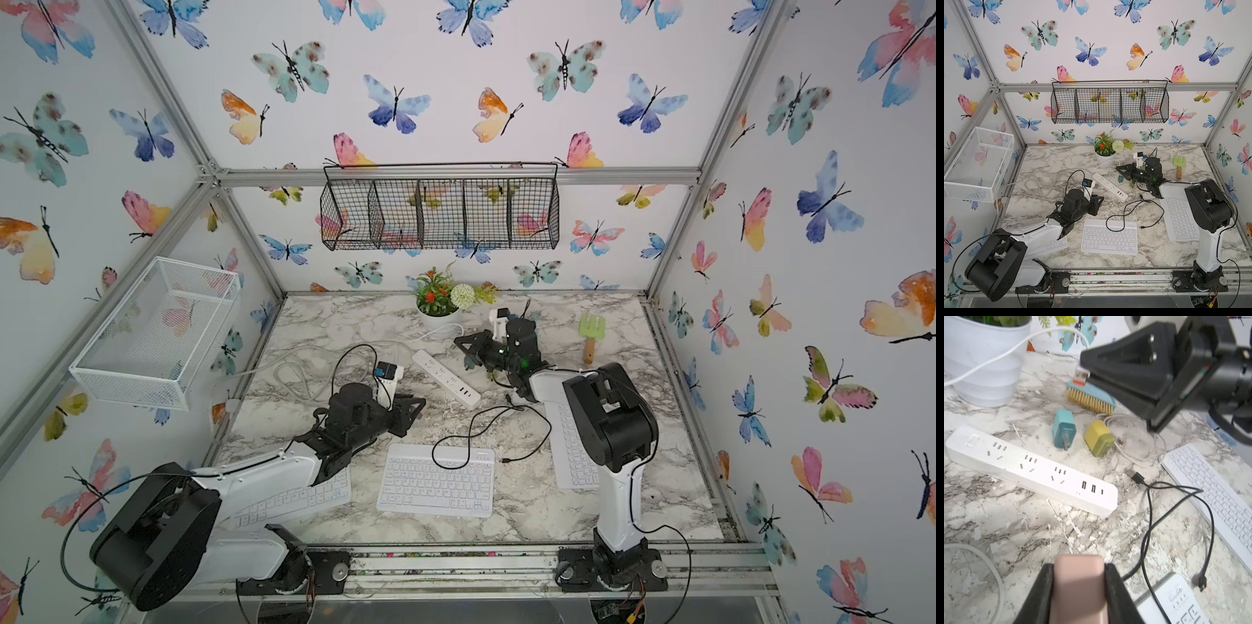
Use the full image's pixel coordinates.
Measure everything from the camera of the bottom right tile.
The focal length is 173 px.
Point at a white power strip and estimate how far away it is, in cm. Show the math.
Pixel: (1031, 470)
Opposite edges: (948, 438), (1117, 507)
Size in the image = sqrt((1117 - 948)^2 + (507 - 438)^2) = 183 px
Actual size ≈ 22.5 cm
Depth = focal length * actual size / size in the image = 173 * 22.5 / 183 = 21.3 cm
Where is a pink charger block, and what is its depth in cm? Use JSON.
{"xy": [1077, 585], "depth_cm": 7.4}
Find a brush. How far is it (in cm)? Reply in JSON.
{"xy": [1091, 396], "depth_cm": 39.3}
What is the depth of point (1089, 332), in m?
0.50
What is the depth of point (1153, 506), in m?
0.29
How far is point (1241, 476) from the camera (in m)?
0.45
